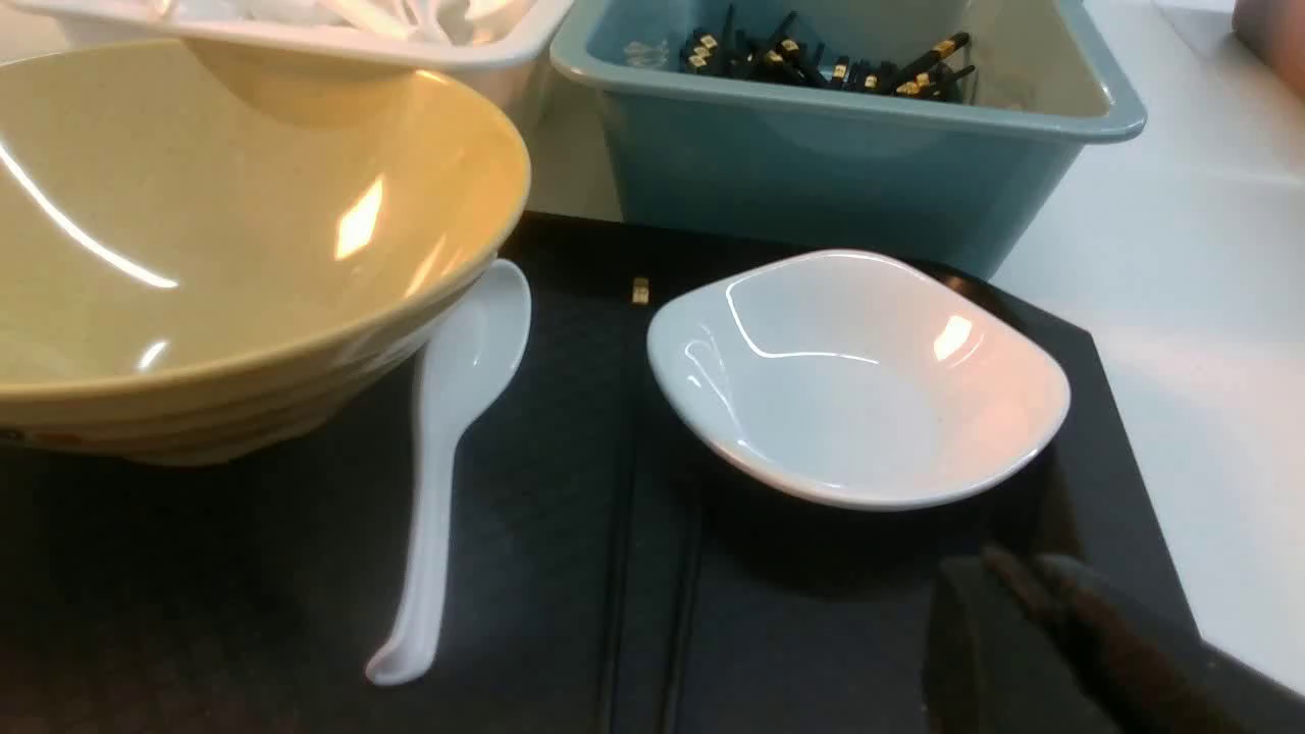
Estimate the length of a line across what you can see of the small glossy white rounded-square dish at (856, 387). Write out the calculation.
True span ~ 13.0 cm
Edges: (692, 291), (1012, 474)
Span in the image = sqrt((1012 - 692)**2 + (474 - 291)**2) = 369 px
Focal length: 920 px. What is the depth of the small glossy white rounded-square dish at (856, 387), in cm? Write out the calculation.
Distance = focal length * true span / span in the image = 920 * 13.0 / 369 = 32.4 cm
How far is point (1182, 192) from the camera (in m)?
0.501
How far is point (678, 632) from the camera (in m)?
0.268
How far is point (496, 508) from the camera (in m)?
0.300
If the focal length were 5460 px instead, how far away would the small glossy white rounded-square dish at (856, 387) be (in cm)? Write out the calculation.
Distance = focal length * true span / span in the image = 5460 * 13.0 / 369 = 192.4 cm
